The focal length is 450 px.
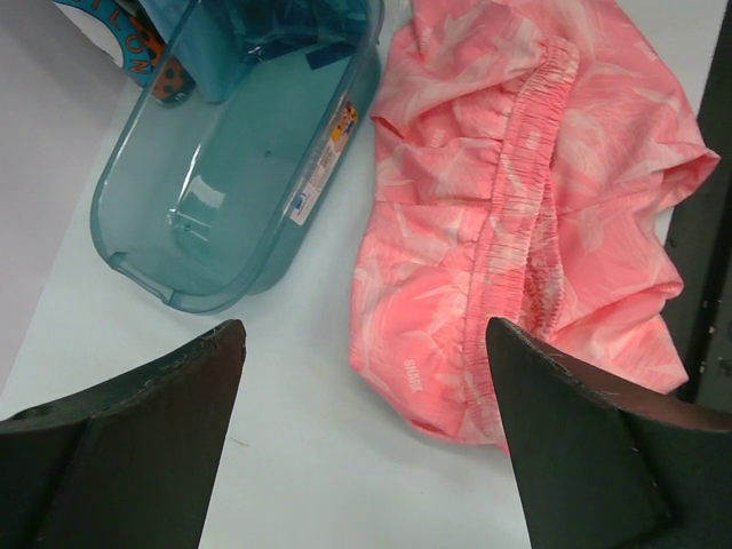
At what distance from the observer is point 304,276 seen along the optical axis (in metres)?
0.456

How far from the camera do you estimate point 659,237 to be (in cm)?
34.5

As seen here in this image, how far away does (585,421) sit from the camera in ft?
0.271

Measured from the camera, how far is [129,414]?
79 mm

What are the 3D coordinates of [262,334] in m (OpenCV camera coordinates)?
(-0.111, 0.058, 0.460)

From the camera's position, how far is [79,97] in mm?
588

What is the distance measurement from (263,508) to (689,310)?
40.1 cm

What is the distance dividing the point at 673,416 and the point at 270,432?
1.349ft

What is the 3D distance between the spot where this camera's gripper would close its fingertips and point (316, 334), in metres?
0.295

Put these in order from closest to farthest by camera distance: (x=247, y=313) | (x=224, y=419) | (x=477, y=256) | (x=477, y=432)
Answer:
(x=224, y=419), (x=477, y=432), (x=477, y=256), (x=247, y=313)

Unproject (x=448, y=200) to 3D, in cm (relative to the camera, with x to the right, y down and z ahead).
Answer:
(7.0, -6.8, 39.4)

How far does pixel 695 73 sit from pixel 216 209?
0.481 metres

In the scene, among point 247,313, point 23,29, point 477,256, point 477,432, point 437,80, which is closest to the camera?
point 477,432

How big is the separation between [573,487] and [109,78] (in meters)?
0.735

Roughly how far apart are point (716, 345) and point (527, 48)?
0.855 ft

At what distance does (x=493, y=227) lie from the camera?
35.8cm

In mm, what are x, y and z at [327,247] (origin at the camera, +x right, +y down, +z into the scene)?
(-43, -31, 453)

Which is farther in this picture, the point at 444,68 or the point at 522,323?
the point at 444,68

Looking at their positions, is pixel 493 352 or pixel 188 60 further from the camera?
pixel 188 60

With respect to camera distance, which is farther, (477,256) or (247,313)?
(247,313)

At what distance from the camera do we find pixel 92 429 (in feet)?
0.226

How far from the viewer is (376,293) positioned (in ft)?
1.191

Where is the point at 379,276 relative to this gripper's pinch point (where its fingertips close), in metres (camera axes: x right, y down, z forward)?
(0.010, -0.019, 0.224)

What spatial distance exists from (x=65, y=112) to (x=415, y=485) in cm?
62.1

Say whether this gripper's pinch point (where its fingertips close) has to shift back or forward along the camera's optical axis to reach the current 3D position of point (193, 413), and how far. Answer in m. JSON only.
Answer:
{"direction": "back", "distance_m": 0.042}

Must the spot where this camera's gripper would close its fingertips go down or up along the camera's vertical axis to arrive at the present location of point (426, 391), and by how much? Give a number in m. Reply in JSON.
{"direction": "down", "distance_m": 0.066}

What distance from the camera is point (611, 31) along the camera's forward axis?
0.360m
